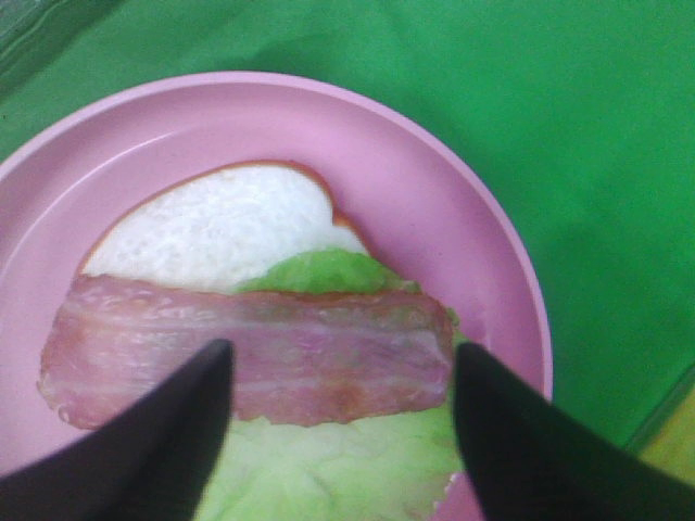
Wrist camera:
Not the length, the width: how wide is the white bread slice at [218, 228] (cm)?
3.7 cm

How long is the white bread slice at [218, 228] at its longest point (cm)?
8.1 cm

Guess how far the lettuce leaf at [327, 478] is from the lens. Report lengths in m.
0.185 m

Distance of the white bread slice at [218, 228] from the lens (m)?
0.177 m

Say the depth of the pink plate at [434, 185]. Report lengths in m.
0.190 m

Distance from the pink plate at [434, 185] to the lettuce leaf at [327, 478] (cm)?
10.7 cm

